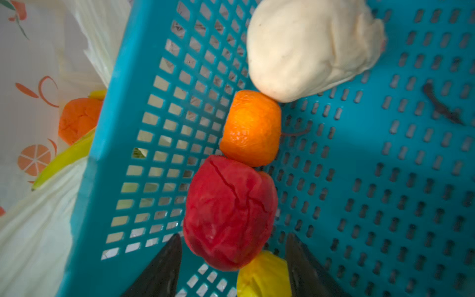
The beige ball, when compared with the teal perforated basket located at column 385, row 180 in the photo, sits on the left.
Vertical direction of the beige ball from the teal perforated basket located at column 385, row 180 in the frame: up
